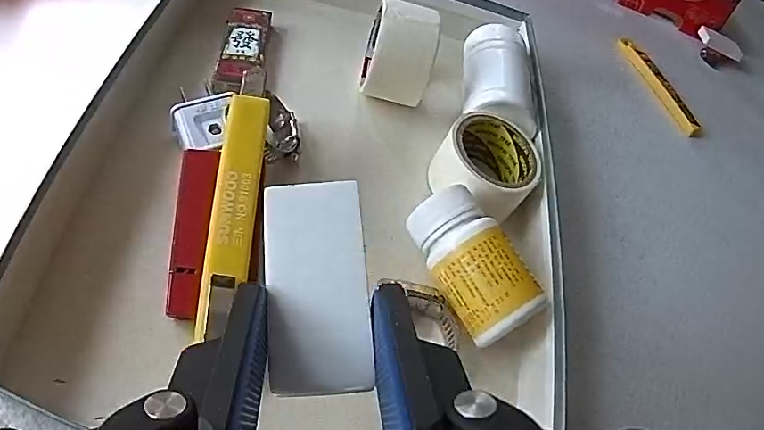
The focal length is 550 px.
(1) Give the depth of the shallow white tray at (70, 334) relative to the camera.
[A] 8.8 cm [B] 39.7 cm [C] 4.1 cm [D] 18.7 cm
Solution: [D]
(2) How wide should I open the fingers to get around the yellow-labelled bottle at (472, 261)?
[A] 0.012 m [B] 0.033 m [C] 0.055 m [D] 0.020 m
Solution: [B]
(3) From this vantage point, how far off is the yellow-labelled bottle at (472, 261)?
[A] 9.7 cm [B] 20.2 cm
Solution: [B]
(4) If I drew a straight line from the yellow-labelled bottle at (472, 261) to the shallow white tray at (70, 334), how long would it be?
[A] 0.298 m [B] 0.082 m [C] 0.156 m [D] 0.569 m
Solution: [C]
